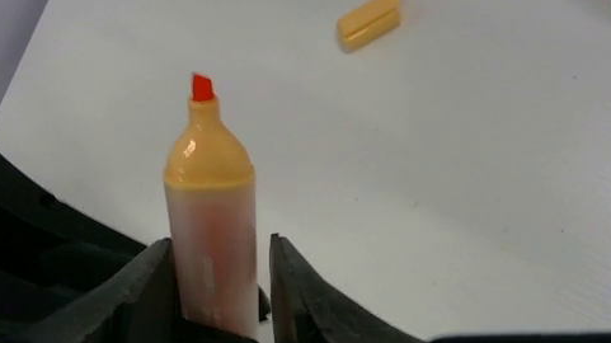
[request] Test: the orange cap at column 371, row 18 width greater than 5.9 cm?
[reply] No
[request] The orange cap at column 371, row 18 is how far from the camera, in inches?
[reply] 12.7 in
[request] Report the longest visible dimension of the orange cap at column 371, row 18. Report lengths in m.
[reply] 0.044 m
